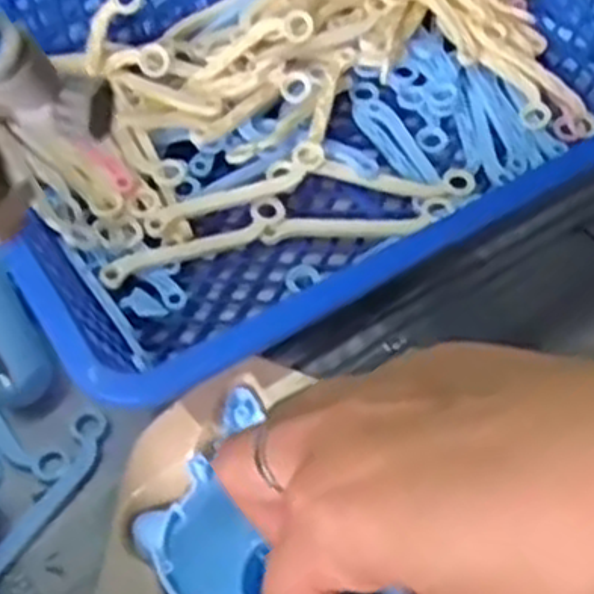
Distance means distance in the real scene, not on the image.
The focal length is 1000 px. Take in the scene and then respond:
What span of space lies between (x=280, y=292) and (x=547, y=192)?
12.4cm

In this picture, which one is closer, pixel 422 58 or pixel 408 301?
pixel 408 301

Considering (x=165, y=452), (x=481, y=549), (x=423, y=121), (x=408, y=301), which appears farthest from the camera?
(x=423, y=121)

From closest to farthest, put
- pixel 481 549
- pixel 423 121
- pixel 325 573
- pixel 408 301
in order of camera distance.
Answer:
1. pixel 481 549
2. pixel 325 573
3. pixel 408 301
4. pixel 423 121

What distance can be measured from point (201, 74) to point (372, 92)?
0.08 m

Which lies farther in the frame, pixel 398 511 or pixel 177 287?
pixel 177 287

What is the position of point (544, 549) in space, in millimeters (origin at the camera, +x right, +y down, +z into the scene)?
(51, 52, 202)

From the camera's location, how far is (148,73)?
42.9 cm

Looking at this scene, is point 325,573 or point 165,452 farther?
point 165,452

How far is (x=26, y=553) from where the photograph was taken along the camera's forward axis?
0.34m

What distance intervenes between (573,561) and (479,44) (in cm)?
30.5

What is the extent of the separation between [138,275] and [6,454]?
0.09m

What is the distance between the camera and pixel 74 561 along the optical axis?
0.34 m

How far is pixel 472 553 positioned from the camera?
0.21 m

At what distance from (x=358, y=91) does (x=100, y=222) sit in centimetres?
13.6

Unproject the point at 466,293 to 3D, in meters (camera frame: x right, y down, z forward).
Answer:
(0.068, -0.001, 0.400)

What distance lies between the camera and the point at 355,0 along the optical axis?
46.3cm

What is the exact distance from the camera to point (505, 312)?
39.5 centimetres

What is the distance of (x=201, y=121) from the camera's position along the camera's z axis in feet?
1.38

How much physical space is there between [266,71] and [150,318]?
11.9 centimetres

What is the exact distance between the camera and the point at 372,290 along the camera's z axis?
39.9 centimetres

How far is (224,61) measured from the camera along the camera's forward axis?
43.8 centimetres

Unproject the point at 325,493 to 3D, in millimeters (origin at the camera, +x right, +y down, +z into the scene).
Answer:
(6, 44, 224)
